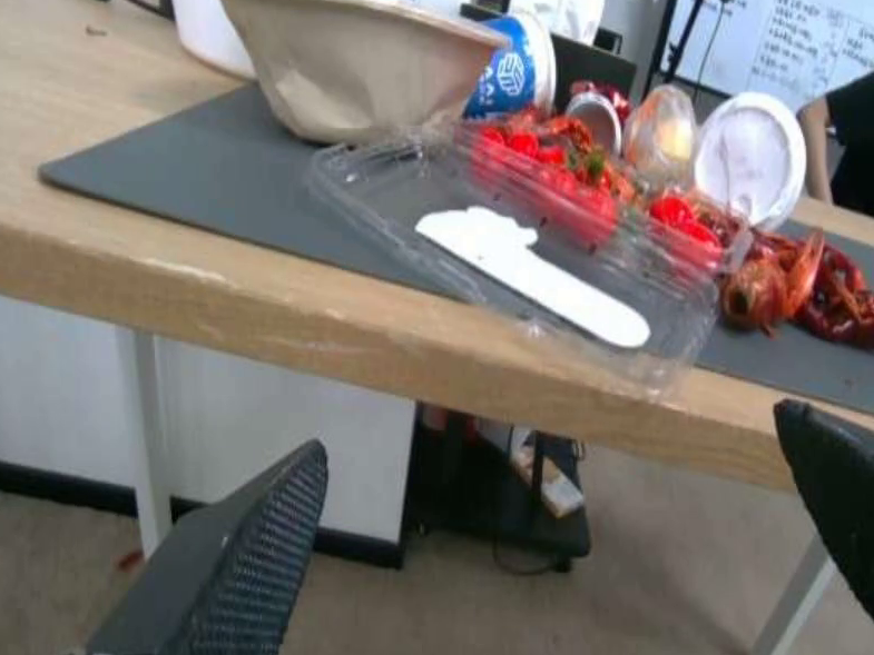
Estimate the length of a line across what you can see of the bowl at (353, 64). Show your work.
True size ≈ 14.2 cm
Endpoints: (254, 64), (487, 64)
Size in pixels = 487 - 254 = 233 px
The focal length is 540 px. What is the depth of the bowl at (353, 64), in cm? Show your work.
Distance from the camera = focal length · true size / size in pixels = 540 · 14.2 / 233 = 32.9 cm
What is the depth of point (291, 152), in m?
0.315
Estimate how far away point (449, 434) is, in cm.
112.9
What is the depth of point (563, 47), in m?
0.653
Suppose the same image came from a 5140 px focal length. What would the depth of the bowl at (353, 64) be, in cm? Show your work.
Distance from the camera = focal length · true size / size in pixels = 5140 · 14.2 / 233 = 313.3 cm
